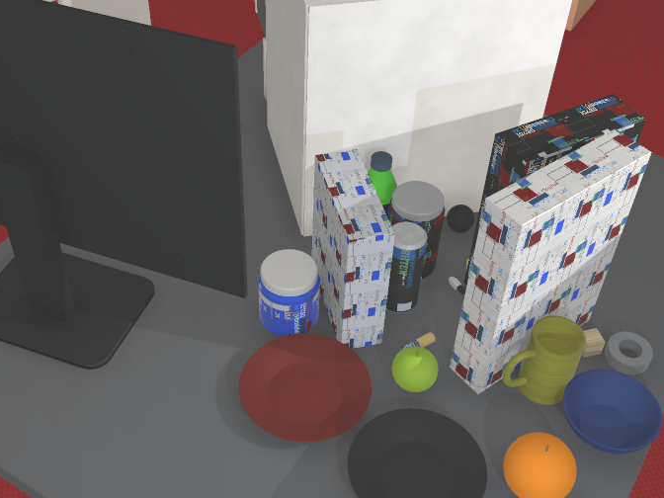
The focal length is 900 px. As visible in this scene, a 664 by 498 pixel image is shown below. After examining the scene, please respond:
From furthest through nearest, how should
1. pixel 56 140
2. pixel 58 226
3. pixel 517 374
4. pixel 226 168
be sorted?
pixel 517 374, pixel 58 226, pixel 56 140, pixel 226 168

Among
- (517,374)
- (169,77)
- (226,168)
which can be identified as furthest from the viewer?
(517,374)

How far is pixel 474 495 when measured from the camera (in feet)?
3.43

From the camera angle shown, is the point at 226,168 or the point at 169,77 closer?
the point at 169,77

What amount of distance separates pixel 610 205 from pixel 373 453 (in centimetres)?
41.2

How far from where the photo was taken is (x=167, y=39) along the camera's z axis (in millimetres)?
859

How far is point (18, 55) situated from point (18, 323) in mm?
416

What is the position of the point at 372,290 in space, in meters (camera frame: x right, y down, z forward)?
(0.051, 0.052, 1.138)

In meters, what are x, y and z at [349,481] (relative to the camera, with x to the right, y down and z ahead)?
(0.021, 0.278, 1.072)

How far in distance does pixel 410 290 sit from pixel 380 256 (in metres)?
0.15

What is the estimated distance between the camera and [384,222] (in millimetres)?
1087

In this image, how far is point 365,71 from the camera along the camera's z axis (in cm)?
117.6

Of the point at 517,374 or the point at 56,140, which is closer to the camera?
the point at 56,140

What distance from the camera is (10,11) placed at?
0.91 meters

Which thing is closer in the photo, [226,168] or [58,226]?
[226,168]

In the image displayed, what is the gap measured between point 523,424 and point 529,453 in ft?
0.38

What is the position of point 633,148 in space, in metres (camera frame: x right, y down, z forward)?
(0.354, -0.118, 1.054)

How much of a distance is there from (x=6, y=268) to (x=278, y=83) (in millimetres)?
486

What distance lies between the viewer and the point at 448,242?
4.487 ft

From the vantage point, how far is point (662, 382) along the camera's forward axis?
119.4 centimetres

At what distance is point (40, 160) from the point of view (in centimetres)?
104.6

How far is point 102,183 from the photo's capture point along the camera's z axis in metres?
1.03

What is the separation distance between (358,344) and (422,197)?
0.726 feet
